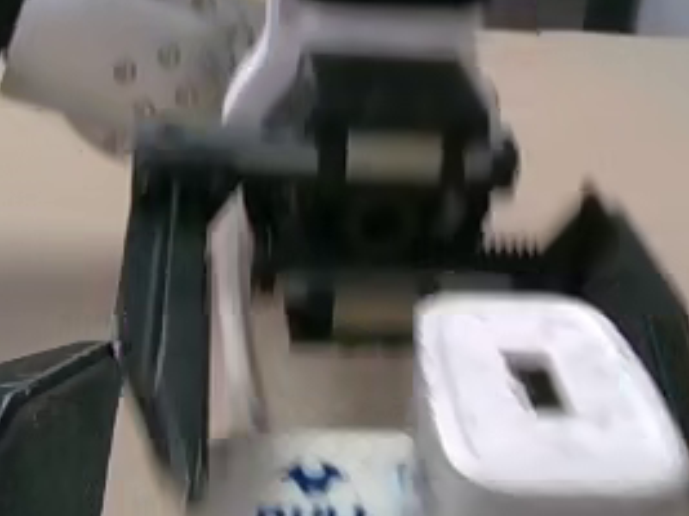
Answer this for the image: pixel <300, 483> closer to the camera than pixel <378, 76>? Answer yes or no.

Yes

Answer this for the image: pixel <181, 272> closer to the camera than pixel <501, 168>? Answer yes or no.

Yes

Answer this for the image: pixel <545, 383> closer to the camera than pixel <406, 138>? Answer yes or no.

Yes

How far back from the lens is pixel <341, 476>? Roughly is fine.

16 cm

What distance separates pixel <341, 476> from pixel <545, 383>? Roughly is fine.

7 cm

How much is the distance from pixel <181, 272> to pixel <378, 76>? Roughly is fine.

6 cm

